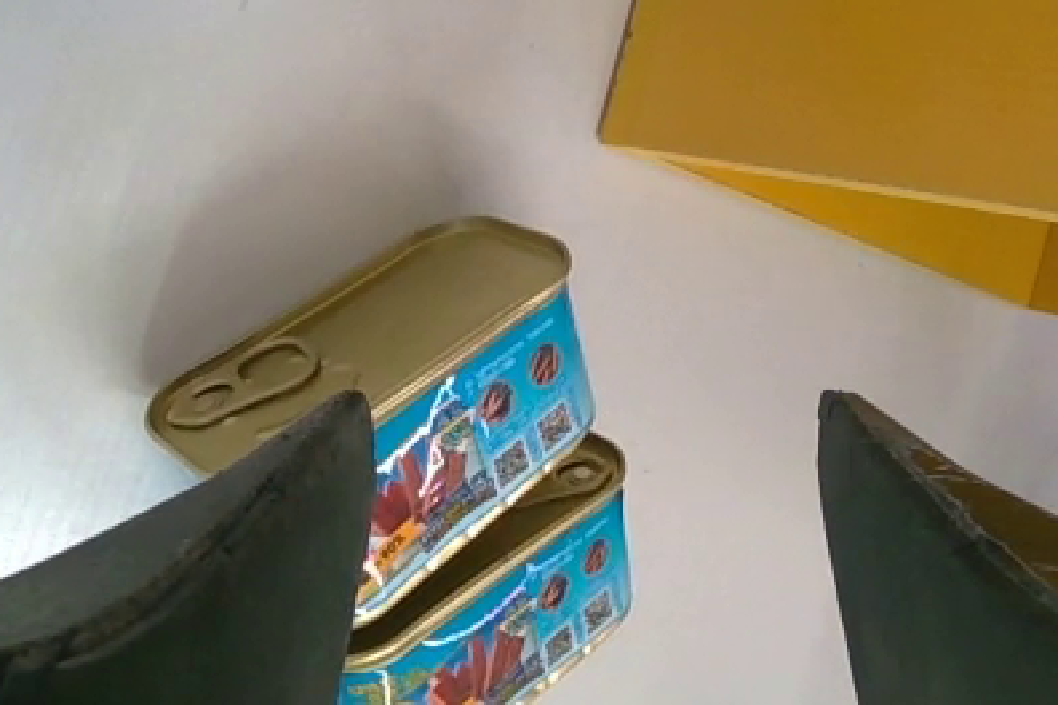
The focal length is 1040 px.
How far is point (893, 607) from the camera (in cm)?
11.1
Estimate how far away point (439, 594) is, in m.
0.24
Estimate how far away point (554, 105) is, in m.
0.30
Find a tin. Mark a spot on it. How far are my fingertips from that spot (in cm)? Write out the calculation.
Where the fingertips would meet: at (593, 420), depth ≈ 14.9 cm
Tin: at (450, 329), depth ≈ 23.6 cm
Forward = object depth - fingertip depth = 23.6 - 14.9 = 8.7 cm
Right of the fingertips ≈ -3.4 cm
Down from the fingertips ≈ -1.0 cm
Straight-line distance = sqrt(forward^2 + right^2 + down^2) = sqrt(8.7^2 + (-3.4)^2 + (-1.0)^2) = 9.4 cm
